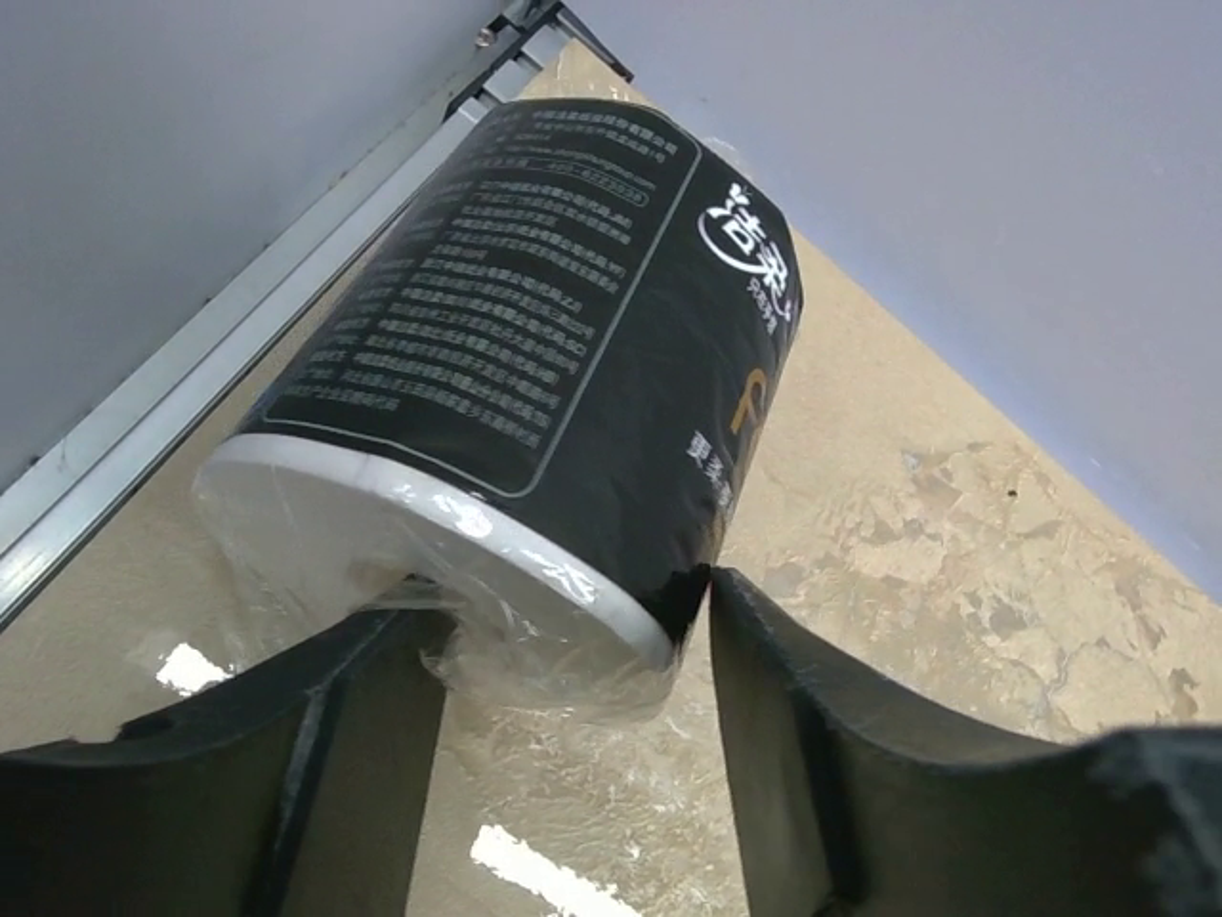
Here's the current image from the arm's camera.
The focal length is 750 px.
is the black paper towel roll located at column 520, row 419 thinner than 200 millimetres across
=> yes
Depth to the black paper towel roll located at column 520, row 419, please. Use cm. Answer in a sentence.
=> In camera coordinates, the black paper towel roll located at column 520, row 419 has a depth of 11.3 centimetres.
